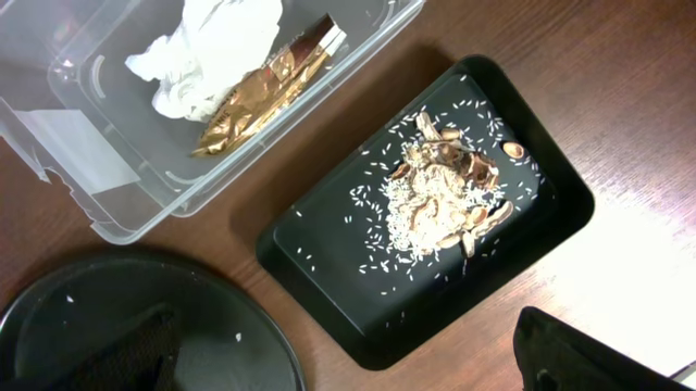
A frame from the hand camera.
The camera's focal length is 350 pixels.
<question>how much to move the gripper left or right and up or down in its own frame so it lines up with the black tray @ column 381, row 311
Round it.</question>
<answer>Right by 0.04 meters / down by 0.20 meters.</answer>
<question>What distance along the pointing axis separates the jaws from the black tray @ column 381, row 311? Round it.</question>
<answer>Approximately 0.22 meters.</answer>
